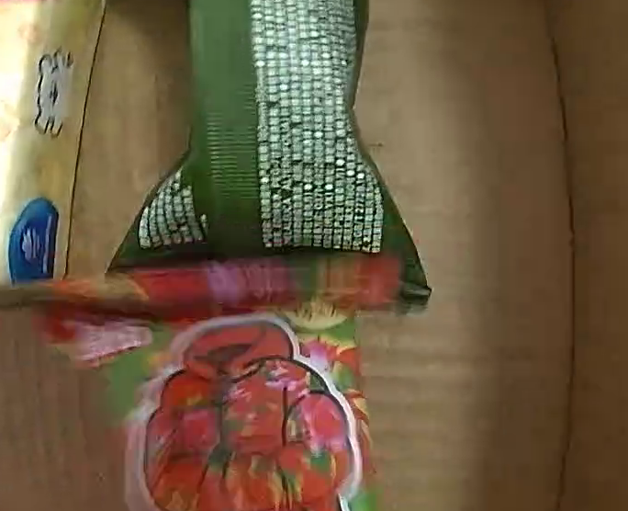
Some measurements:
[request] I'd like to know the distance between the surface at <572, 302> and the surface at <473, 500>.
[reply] About 0.065 meters.
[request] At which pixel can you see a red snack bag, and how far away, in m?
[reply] <252, 500>, 0.098 meters
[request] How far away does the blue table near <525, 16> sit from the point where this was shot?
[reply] No blue table in view.
